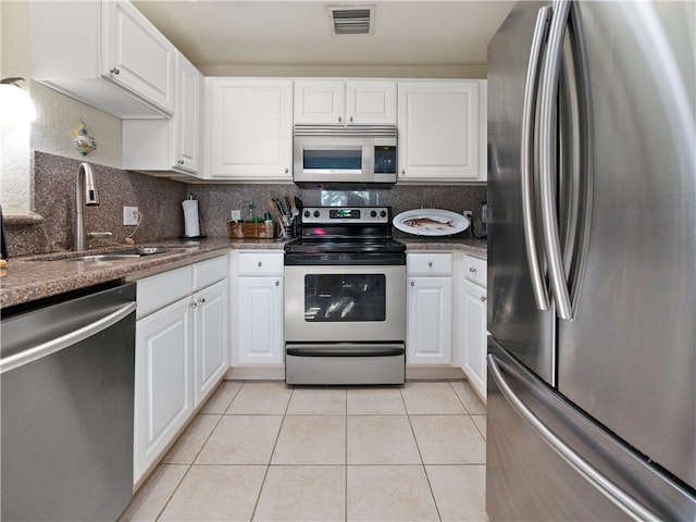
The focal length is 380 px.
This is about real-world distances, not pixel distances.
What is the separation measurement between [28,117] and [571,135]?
6.39 ft

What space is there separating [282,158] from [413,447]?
1976 mm

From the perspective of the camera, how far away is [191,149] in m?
2.45

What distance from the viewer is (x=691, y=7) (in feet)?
1.58

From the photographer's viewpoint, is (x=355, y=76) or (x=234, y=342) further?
(x=355, y=76)

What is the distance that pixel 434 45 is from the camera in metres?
2.63

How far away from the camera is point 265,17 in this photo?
231 cm

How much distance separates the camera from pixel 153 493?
4.66ft

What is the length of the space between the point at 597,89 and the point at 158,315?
147cm

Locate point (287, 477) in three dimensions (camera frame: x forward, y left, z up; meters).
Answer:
(1.51, 0.24, -0.86)

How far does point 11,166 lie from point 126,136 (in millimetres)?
751

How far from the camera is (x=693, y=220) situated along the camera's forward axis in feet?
1.63

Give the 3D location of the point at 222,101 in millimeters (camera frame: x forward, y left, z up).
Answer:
(2635, 869, 1102)

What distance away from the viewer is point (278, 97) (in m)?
2.64

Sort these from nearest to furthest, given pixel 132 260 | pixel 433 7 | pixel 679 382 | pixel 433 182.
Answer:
1. pixel 679 382
2. pixel 132 260
3. pixel 433 7
4. pixel 433 182

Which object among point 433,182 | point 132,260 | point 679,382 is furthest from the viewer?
point 433,182

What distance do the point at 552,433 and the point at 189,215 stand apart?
8.89ft

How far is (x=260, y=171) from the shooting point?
268 cm

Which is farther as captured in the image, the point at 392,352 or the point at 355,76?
the point at 355,76

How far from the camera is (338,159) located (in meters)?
2.65

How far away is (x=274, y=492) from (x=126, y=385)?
0.68 m

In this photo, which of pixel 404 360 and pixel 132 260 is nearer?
pixel 132 260

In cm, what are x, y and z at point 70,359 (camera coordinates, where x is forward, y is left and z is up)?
(91, 66, -23)
